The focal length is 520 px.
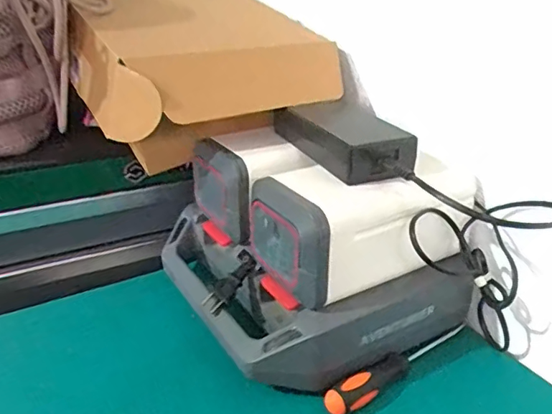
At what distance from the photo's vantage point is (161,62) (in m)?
0.574

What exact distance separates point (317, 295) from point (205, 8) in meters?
0.375

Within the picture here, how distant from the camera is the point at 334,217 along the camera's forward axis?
41.3cm

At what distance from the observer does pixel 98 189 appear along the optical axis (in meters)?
0.654

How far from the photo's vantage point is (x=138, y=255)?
0.717 meters

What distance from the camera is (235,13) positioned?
0.640 m

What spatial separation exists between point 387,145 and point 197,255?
269mm

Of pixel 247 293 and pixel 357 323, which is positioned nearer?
pixel 357 323

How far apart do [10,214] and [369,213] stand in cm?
41.9

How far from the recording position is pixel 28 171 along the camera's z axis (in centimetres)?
60.2

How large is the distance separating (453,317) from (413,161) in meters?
0.166

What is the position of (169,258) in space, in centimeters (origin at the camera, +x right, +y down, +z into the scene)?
(-12.1, 5.9, 59.7)

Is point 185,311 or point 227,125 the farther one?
point 185,311

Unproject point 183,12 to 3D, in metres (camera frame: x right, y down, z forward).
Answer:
(-0.106, -0.222, 0.608)

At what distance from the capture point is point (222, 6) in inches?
24.71

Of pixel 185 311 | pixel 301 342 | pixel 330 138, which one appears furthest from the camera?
pixel 185 311

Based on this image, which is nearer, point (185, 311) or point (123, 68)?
point (123, 68)

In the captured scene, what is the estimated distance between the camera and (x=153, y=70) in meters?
0.583

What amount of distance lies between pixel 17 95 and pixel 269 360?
0.422 metres

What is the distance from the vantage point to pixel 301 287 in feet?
1.439

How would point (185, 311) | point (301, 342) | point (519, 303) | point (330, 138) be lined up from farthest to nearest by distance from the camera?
point (185, 311) → point (330, 138) → point (519, 303) → point (301, 342)

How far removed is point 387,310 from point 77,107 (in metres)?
0.466

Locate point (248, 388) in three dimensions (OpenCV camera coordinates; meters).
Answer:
(-0.034, 0.220, 0.627)
